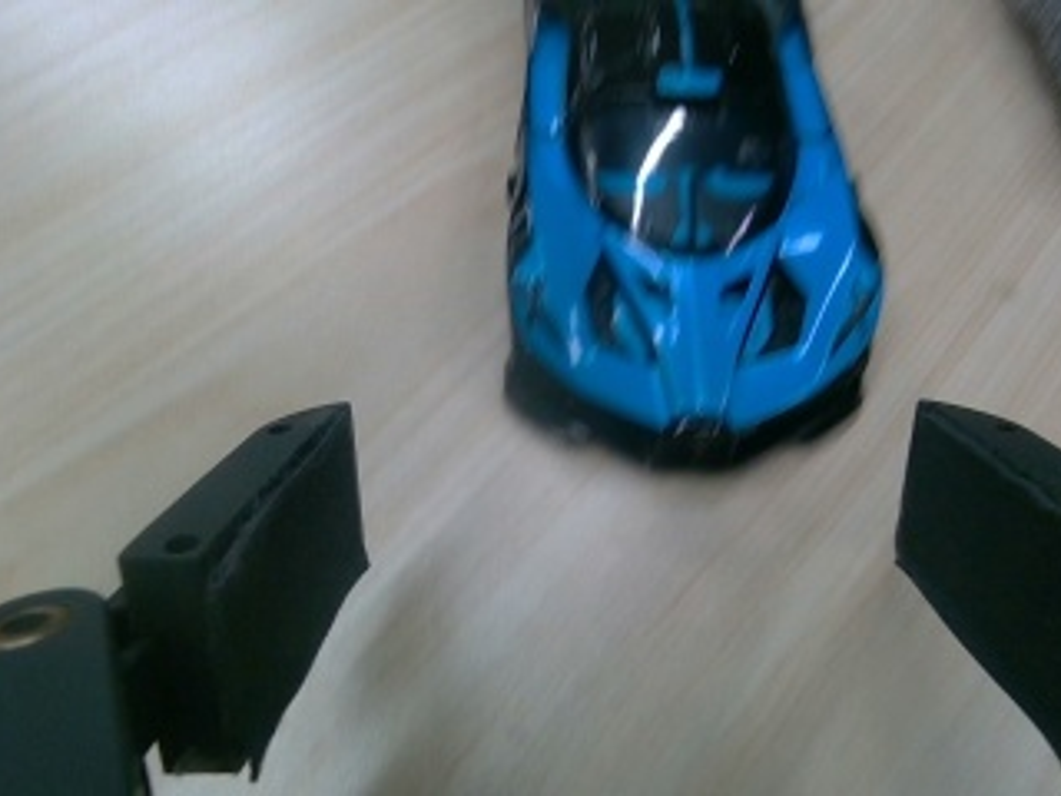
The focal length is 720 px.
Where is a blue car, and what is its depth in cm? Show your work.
Location: (694, 270)
Edge pixels: (508, 232), (870, 232)
Size in the image = 870 - 508 = 362 px
Real size ≈ 6.7 cm
Depth = focal length · real size / size in the image = 720 · 6.7 / 362 = 13.3 cm
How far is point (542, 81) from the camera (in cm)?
14.4
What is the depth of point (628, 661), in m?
0.118
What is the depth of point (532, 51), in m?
0.149
